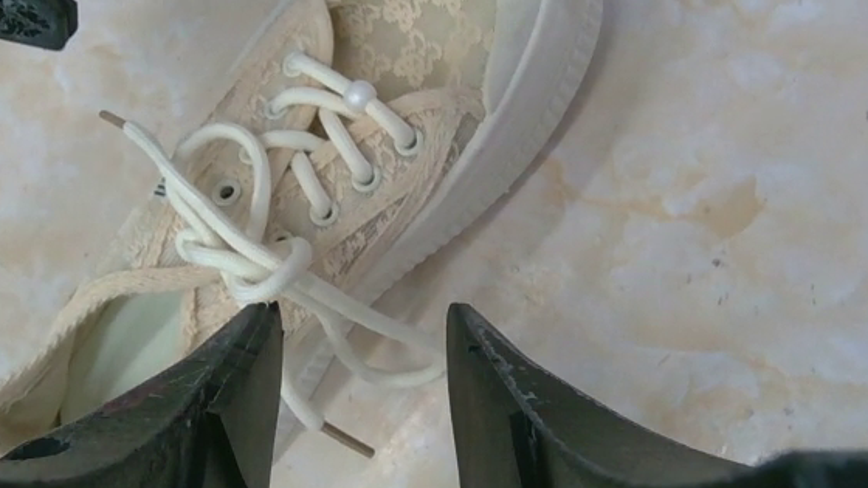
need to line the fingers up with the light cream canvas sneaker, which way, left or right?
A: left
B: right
B
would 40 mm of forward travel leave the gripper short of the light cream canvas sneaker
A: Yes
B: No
A
